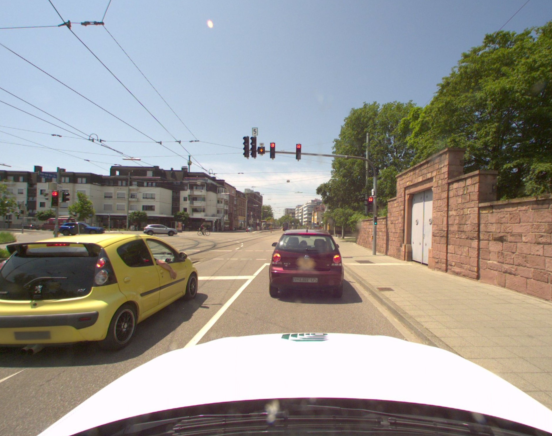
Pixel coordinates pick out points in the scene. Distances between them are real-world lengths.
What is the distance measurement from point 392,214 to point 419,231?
2918 mm

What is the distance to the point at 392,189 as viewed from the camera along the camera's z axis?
20.3m

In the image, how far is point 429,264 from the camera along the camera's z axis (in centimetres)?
942

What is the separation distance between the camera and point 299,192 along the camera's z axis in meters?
59.2

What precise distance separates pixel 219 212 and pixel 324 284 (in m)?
74.7

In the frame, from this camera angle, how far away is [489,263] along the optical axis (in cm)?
643

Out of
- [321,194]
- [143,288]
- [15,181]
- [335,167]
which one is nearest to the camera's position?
[143,288]

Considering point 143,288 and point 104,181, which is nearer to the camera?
point 143,288

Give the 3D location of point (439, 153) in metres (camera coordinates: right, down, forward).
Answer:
(5.39, -2.08, 8.90)

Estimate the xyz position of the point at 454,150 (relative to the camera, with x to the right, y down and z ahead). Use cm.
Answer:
(559, -207, 844)

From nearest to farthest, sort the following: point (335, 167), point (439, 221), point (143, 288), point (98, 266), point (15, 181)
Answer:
1. point (98, 266)
2. point (143, 288)
3. point (439, 221)
4. point (335, 167)
5. point (15, 181)

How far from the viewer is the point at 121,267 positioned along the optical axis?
390cm

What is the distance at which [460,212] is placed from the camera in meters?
7.64

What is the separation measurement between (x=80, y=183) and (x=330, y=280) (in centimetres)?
7605

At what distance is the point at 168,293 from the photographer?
4.97 metres

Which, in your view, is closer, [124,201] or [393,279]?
[393,279]

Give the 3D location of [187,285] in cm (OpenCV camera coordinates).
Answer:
(-177, 138, 594)

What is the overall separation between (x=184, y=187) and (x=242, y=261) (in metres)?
68.3

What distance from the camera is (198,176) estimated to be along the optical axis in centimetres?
7729

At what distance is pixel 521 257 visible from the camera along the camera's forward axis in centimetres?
545

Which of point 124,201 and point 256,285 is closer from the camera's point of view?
point 256,285

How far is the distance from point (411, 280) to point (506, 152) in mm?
10877

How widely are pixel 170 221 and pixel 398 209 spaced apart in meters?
69.1
